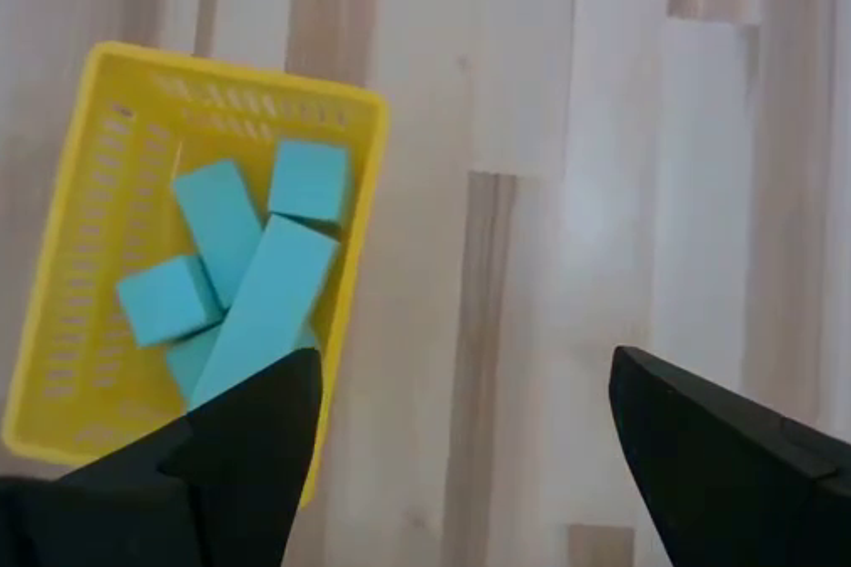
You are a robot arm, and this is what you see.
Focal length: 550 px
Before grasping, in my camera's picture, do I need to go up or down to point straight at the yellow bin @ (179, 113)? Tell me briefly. Up, in the image.
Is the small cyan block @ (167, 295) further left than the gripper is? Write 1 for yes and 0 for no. 1
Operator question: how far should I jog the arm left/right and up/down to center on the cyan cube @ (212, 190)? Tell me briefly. 10.2 cm left and 0.7 cm up, then it's aligned.
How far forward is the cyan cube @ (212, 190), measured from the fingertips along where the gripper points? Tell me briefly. The cyan cube @ (212, 190): 14.6 cm.
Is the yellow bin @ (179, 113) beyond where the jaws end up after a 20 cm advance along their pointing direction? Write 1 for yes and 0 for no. 0
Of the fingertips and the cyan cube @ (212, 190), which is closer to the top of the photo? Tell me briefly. The cyan cube @ (212, 190) is closer to the top edge than the fingertips.
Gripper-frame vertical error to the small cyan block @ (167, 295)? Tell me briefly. You'd move 2.9 cm down.
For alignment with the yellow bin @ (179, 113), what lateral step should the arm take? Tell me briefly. 11.4 cm left to line up with the yellow bin @ (179, 113).
